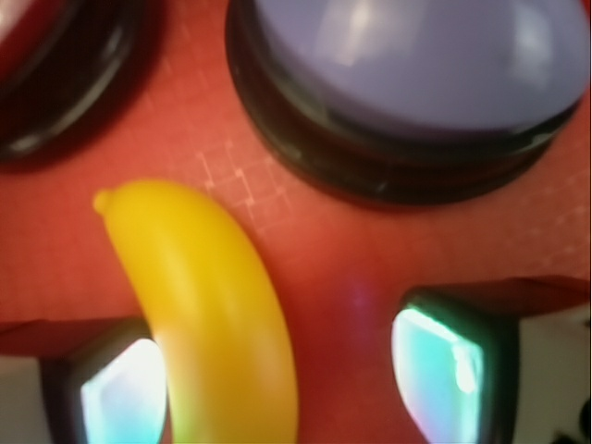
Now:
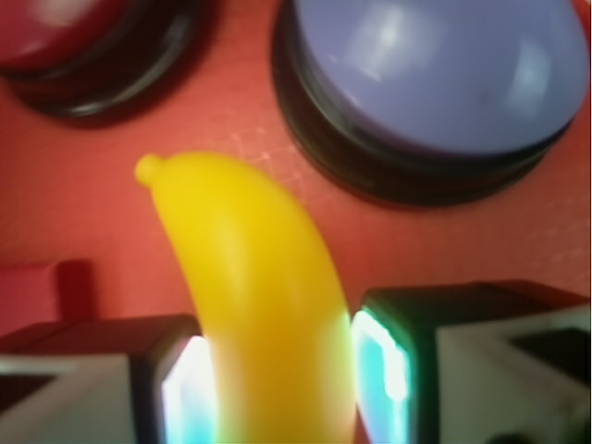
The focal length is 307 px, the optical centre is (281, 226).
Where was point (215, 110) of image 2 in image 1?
[172, 128]
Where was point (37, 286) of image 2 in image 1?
out of view
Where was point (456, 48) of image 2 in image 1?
[456, 1]
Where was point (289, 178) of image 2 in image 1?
[271, 196]
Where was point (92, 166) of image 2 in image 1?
[38, 213]
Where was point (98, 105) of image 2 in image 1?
[34, 141]
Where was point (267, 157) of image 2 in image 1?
[241, 174]
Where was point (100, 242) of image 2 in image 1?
[56, 303]
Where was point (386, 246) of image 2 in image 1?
[398, 260]
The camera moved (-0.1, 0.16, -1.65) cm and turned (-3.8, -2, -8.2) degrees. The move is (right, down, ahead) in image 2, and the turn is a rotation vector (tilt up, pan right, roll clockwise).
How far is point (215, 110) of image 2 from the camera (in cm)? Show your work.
In image 1: (172, 128)
Lens distortion: small
Corrected for the turn = (172, 128) rotated by (3.8, 2, 8.2) degrees = (198, 92)
Parallax in y = 92 - 110 = -18 px
Pixels from centre = 92 - 226 = -134 px
Depth = (focal length × move down - pixels from centre × move ahead) / parallax = (307 × 0.16 - (-134) × (-1.65)) / (-18) = (49.12 - 221.1) / (-18) = -171.98 / (-18) = 9.6 cm
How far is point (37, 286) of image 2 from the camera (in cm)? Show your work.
In image 1: out of view, so can't triangulate
Depth by eye ≈ 8.9 cm
